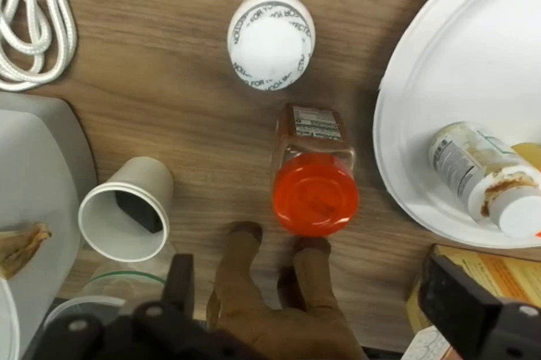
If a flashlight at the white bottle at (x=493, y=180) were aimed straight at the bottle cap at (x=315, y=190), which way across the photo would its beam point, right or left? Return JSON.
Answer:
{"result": "left"}
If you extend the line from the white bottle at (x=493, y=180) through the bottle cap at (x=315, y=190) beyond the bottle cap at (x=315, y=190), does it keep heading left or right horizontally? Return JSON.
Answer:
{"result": "left"}
